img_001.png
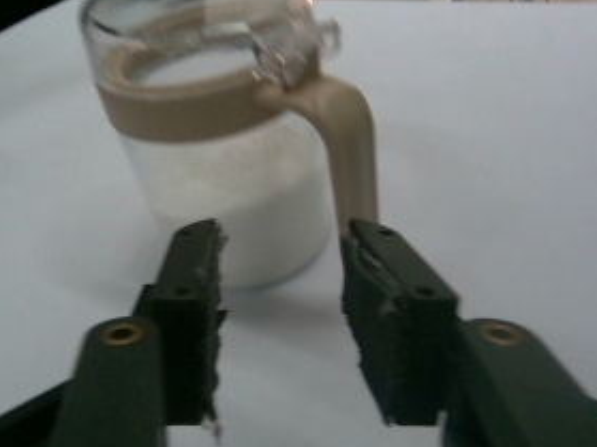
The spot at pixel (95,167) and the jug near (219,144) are 0.172 metres apart.
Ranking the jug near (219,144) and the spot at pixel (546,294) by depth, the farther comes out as the spot at pixel (546,294).
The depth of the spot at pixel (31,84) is 0.388 metres.
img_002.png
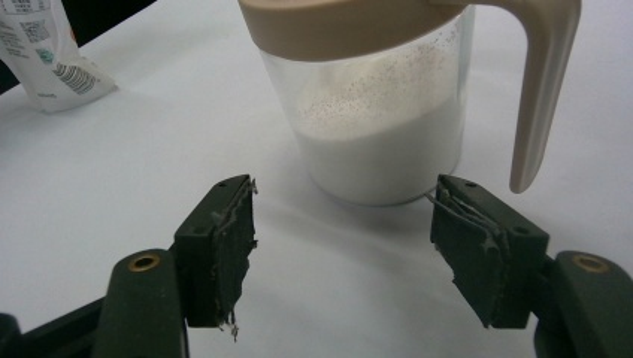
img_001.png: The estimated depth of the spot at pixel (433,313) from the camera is 0.074 metres.
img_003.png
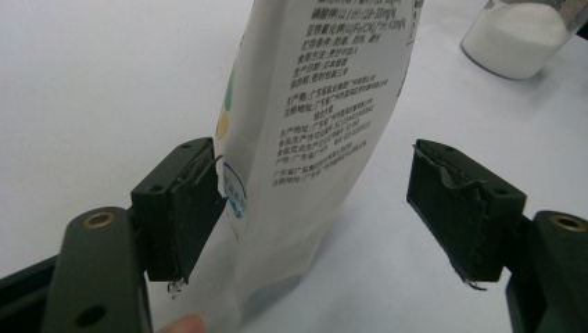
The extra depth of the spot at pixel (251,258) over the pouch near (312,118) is 0.024 metres.
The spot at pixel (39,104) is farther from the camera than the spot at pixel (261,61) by 0.090 metres.
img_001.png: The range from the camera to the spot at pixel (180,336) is 0.073 metres.
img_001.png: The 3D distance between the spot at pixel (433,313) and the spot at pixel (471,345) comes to 0.007 metres.
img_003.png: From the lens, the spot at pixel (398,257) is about 0.144 metres away.
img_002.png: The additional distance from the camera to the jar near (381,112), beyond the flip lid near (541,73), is 0.031 metres.
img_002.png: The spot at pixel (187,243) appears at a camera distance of 0.068 metres.
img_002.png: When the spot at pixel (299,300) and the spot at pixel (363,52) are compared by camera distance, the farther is the spot at pixel (299,300).
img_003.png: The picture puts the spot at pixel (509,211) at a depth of 0.072 metres.
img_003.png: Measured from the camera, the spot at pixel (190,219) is 0.081 metres away.
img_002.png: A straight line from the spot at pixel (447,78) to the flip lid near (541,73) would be 0.032 metres long.
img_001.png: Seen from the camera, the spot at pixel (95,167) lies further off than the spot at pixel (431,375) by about 0.203 metres.
